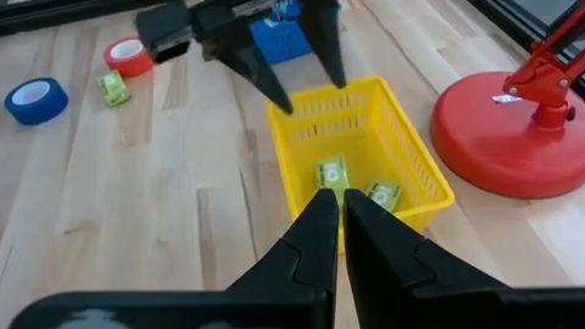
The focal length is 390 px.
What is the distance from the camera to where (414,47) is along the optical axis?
473 mm

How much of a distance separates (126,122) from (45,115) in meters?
0.10

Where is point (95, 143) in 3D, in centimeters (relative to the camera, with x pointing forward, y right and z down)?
(42.8, -21.1, -2.3)

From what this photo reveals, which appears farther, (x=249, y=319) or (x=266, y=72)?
(x=266, y=72)

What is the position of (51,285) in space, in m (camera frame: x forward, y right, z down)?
(0.323, -0.191, 0.096)

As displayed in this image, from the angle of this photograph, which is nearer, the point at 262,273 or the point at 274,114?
the point at 262,273

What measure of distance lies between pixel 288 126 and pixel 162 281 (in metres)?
0.17

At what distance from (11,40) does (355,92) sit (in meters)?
0.56

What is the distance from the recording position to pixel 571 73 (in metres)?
0.29

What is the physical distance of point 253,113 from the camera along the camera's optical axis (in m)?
0.43

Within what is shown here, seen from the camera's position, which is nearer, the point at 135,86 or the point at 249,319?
the point at 249,319

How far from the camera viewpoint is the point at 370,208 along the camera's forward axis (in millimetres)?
94

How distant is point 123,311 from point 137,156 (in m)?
0.40

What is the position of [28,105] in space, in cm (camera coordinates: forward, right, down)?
(44.6, -29.5, -6.7)

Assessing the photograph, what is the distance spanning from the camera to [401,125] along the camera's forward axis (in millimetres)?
324

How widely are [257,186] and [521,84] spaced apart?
242mm

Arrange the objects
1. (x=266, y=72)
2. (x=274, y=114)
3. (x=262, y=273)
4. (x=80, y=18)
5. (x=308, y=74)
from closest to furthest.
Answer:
(x=262, y=273) < (x=266, y=72) < (x=274, y=114) < (x=308, y=74) < (x=80, y=18)

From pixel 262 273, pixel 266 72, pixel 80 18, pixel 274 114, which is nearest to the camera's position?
pixel 262 273

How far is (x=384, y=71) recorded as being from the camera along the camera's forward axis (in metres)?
0.45

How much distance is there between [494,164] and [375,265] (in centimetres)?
28.5

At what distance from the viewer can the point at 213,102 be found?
45.0 cm

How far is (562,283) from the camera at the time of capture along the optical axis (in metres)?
0.27

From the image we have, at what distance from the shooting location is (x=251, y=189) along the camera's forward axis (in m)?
0.36
